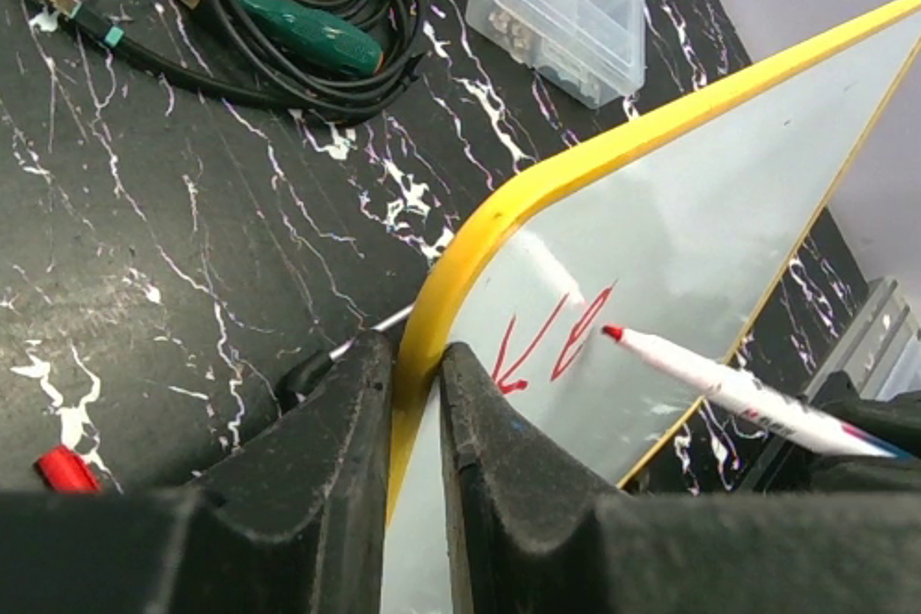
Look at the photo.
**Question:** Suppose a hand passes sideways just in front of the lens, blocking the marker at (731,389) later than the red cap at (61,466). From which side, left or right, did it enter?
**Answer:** left

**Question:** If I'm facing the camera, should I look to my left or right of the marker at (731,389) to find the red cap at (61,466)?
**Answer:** right

